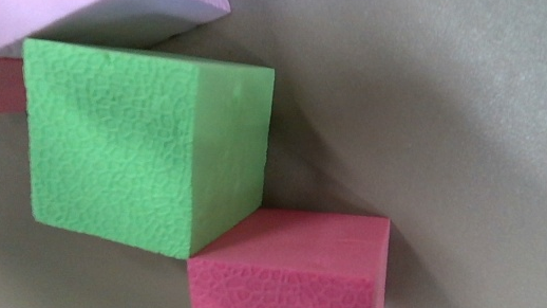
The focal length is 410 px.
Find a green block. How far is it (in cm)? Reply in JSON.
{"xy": [147, 141], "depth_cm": 11.8}
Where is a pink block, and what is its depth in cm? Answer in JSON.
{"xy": [286, 288], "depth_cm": 12.4}
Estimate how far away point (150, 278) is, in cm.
20.7
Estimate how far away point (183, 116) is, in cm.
11.4
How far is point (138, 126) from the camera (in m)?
0.12
